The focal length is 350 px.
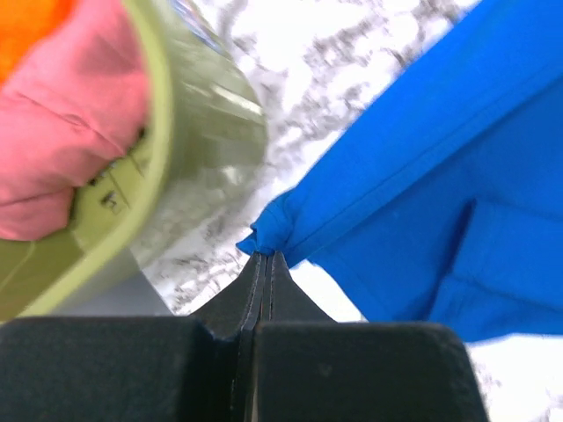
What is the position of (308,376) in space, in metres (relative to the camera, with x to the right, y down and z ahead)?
(0.002, 0.014, 0.030)

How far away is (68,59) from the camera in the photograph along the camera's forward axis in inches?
9.71

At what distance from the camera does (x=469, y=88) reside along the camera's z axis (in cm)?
18.9

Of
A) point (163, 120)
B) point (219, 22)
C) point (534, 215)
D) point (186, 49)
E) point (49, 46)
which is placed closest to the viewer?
point (163, 120)

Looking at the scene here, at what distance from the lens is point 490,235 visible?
234mm

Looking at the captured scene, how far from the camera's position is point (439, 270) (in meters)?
0.263

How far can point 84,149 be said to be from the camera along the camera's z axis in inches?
11.69

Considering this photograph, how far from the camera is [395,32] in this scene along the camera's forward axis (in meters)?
0.253

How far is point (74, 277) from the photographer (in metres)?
0.167

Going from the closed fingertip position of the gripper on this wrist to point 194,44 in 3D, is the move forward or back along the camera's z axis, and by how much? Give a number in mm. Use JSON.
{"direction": "forward", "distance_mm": 32}

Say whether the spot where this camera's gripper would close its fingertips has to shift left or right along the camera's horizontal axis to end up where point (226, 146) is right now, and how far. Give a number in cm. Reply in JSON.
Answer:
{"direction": "left", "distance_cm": 2.7}

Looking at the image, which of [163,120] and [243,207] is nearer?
[163,120]

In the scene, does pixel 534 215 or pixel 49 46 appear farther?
pixel 49 46

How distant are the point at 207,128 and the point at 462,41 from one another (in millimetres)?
150

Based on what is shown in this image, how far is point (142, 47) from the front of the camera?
13.3cm

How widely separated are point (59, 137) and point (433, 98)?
28.1 cm

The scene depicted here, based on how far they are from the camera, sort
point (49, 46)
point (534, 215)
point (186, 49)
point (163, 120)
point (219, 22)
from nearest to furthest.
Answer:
point (163, 120)
point (186, 49)
point (534, 215)
point (49, 46)
point (219, 22)

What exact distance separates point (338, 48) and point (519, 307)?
229 mm

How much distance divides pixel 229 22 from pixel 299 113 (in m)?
0.101

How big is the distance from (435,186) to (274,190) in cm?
13.0

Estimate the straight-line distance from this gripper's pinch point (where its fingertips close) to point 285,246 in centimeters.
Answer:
0.9

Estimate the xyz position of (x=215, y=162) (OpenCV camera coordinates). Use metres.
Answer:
(-0.038, -0.030, 0.193)

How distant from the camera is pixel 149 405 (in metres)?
0.030

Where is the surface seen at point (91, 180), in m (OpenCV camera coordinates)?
(-0.194, -0.035, 0.344)

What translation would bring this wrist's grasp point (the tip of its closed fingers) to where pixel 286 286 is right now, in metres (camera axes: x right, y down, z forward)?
(0.007, 0.002, -0.048)

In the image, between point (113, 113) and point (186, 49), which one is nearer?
point (186, 49)

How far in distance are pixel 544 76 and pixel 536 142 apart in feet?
0.140
